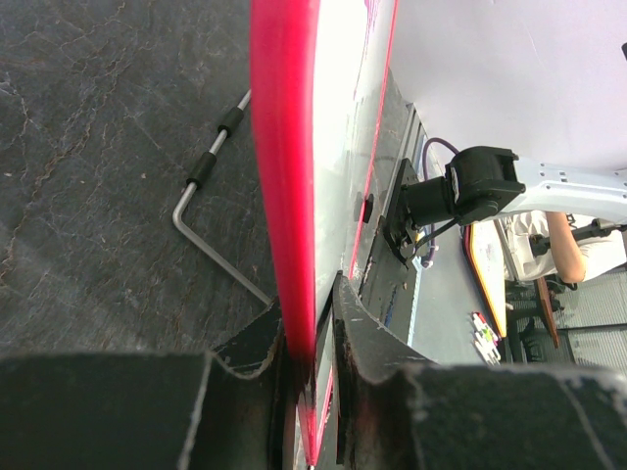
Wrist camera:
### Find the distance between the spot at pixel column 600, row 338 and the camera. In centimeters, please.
The spot at pixel column 600, row 338 lies at roughly 278.3 cm from the camera.

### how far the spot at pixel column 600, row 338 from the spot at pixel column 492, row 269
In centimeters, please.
The 3D distance between the spot at pixel column 600, row 338 and the spot at pixel column 492, row 269 comes to 251.3 cm.

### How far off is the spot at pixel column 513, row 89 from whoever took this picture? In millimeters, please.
The distance from the camera to the spot at pixel column 513, row 89 is 710 mm.

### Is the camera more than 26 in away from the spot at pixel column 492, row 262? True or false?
True

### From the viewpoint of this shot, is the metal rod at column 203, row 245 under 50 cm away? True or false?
True

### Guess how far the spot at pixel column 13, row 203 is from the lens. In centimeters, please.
The distance from the camera to the spot at pixel column 13, row 203 is 15.7 cm.

